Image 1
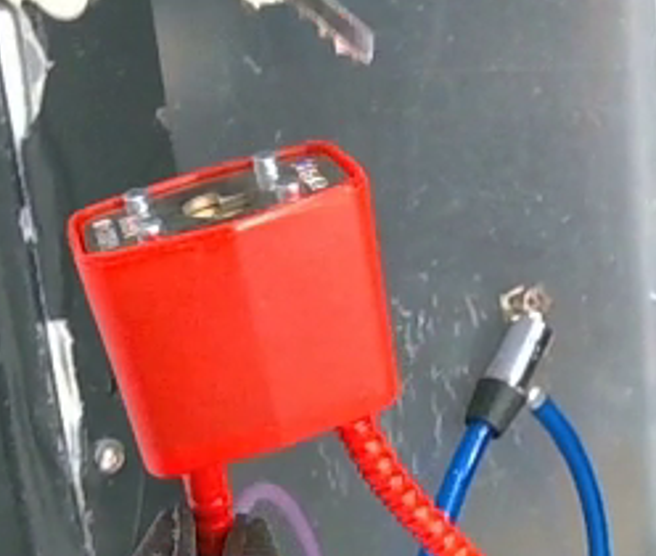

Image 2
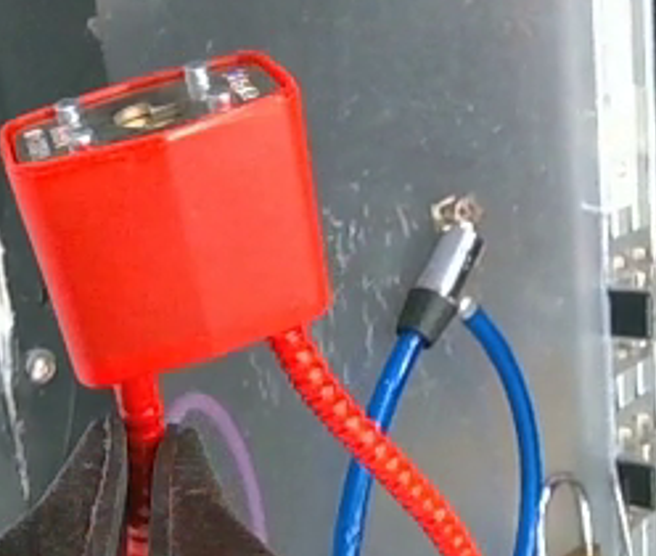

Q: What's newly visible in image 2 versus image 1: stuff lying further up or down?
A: Down
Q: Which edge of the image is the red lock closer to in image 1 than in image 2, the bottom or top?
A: Bottom
